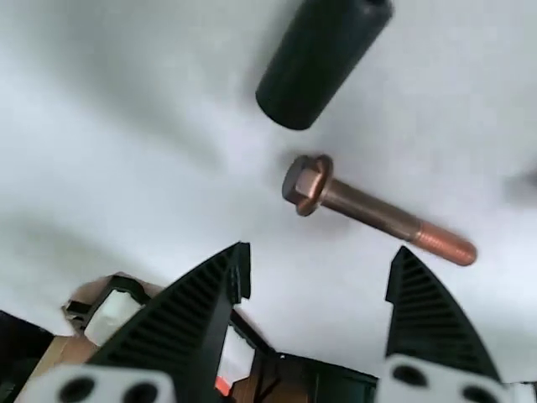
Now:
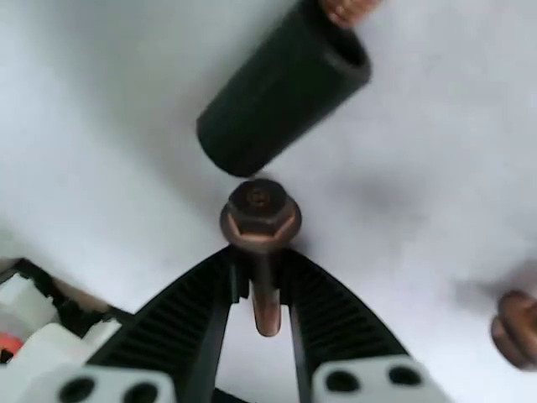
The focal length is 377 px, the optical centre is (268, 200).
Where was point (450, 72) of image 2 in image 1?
out of view
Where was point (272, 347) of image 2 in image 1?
[335, 289]
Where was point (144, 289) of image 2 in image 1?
hidden
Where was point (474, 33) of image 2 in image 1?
out of view
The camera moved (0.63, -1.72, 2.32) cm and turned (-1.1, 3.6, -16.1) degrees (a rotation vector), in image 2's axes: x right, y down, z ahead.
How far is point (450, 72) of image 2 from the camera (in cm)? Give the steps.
Same point in image 1: out of view, so can't triangulate
Depth ~ 6.9 cm
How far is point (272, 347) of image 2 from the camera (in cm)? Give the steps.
Same point in image 1: (335, 289)
Lens distortion: small
Without the rotation = (335, 289) rotated by (1.1, -3.6, 16.1) degrees = (285, 292)
Shift in y = 292 - 347 = -55 px
Pixels from centre = 292 - 200 = 92 px
Depth = (focal length * move down - pixels from centre * move ahead) / shift = (377 * (-1.72) - 92 * 2.32) / (-55) = (-648.44 - 213.44) / (-55) = -861.88 / (-55) = 15.7 cm
